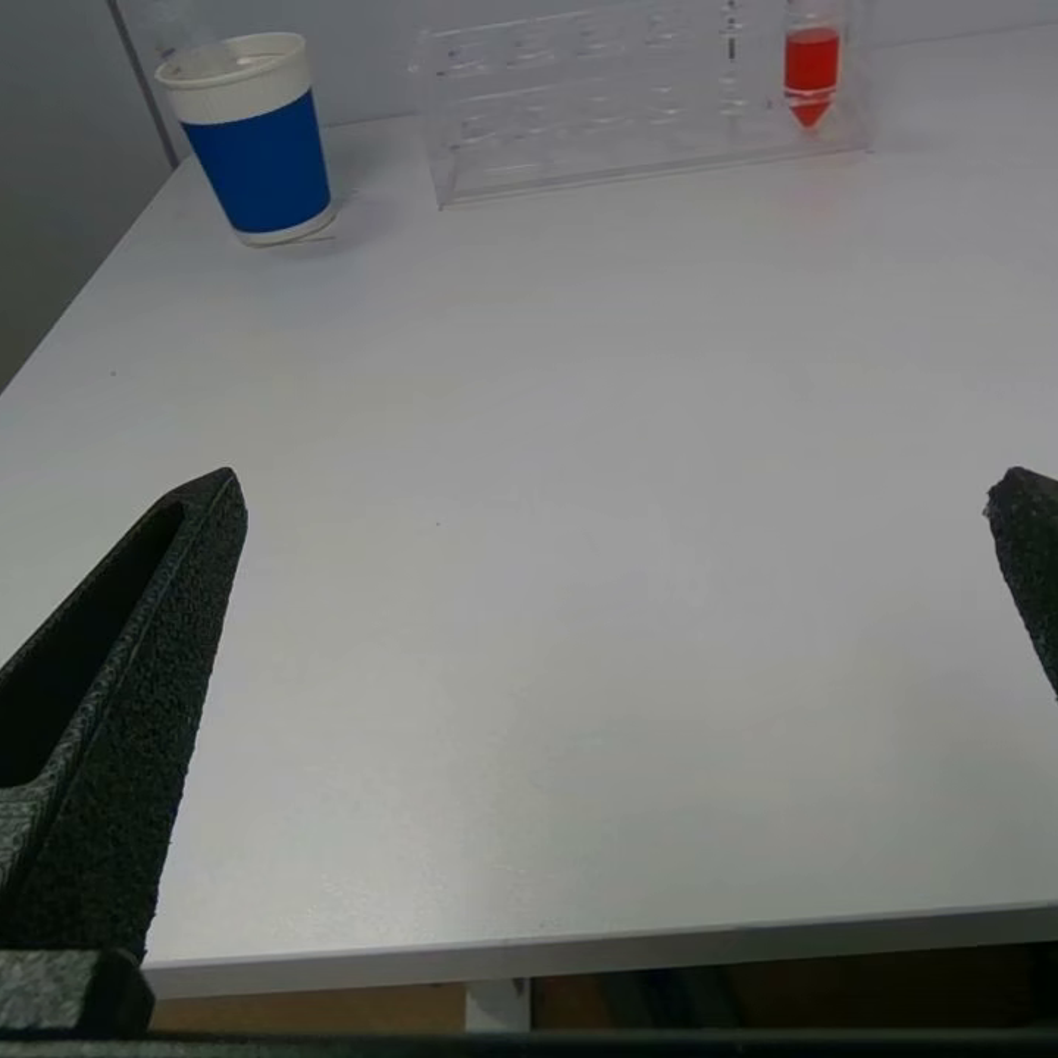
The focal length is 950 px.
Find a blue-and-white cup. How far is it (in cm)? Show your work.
Position in the image: (237, 83)
Opposite edges: (196, 151), (317, 129)
Span in the image = √((317 - 196)² + (151 - 129)²) = 123 px
Physical span ≈ 6.4 cm
Depth = focal length × physical span / span in the image = 950 × 6.4 / 123 = 49.4 cm
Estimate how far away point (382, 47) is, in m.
0.65
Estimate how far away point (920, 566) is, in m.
0.28
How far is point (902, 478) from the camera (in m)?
0.31
